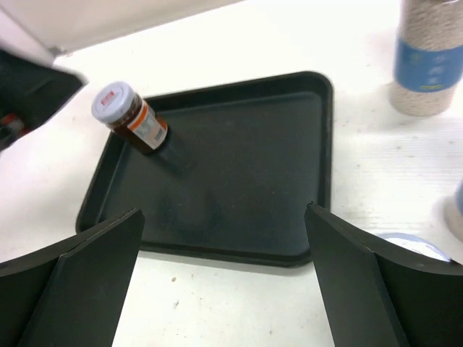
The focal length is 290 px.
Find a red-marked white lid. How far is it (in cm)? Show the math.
Pixel: (111, 104)
Opposite edges: (96, 118), (129, 86)
Apparent size = sqrt((129 - 96)^2 + (118 - 86)^2) = 46 px
Actual size ≈ 5.9 cm
Depth = focal length * actual size / apparent size = 290 * 5.9 / 46 = 37.2 cm
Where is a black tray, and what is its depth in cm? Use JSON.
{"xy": [256, 136], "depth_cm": 37.0}
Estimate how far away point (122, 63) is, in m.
0.59
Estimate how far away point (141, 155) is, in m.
0.44
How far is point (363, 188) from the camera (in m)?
0.29
